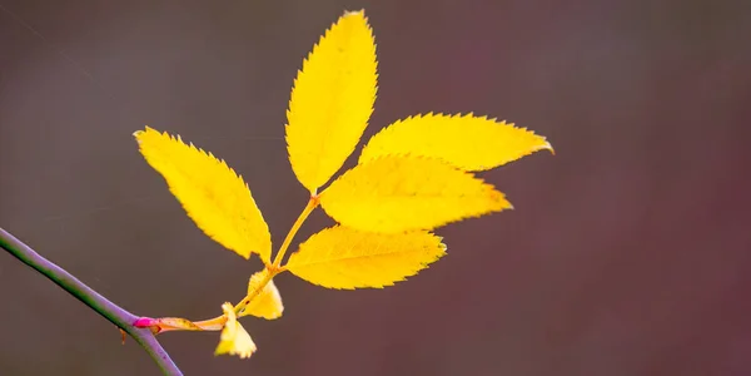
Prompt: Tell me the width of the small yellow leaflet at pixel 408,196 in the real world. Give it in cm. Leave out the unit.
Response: 1

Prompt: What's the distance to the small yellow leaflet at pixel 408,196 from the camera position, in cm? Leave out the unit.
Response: 14

